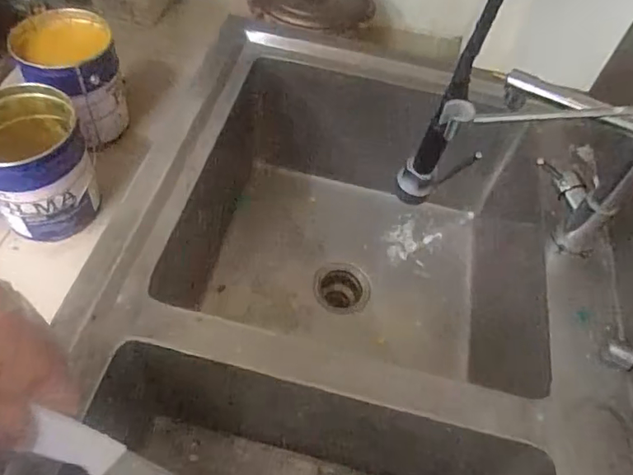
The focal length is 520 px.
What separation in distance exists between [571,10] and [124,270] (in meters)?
0.80

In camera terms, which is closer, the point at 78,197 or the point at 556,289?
the point at 556,289

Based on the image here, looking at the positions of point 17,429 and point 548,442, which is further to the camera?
point 548,442

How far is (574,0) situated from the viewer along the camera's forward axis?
0.82 meters

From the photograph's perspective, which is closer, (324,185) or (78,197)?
(324,185)

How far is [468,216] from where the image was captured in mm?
1115

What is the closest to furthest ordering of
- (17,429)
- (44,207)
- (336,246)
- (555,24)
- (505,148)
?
(17,429)
(555,24)
(505,148)
(336,246)
(44,207)

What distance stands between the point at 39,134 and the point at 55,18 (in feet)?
1.49

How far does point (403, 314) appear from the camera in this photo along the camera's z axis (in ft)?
3.40

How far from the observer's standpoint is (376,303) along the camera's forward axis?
3.443 ft

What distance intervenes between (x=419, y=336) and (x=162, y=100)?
1562mm

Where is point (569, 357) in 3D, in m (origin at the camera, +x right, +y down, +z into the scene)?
(0.306, 0.142, 0.662)

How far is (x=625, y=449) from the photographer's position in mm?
600

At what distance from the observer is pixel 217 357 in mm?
611

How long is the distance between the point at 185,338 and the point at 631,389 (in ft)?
1.71

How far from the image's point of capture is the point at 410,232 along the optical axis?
3.673 feet

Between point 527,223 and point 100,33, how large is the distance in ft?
4.69

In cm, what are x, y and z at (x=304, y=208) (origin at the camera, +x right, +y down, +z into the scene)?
(-2.7, -6.5, 109.8)

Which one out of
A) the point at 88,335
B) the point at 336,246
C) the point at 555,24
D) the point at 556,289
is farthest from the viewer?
the point at 336,246

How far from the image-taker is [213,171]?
1.04 meters

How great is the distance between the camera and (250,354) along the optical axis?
0.62 meters

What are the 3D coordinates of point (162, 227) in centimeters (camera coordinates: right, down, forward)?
(-21.4, -1.7, 72.3)

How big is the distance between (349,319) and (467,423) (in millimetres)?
436
